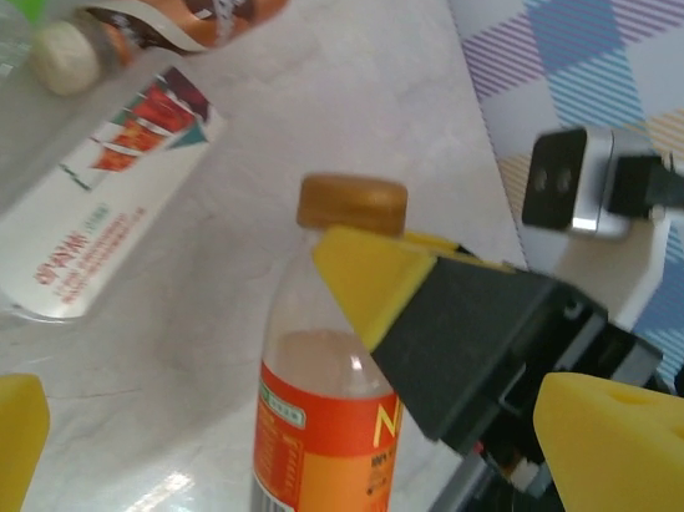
> Is it true that advancing the gripper 8 centimetres would make its fingertips undershoot the orange label? (Y/N)
N
> Quick check: is the hand left or right of the orange label in the frame?
left
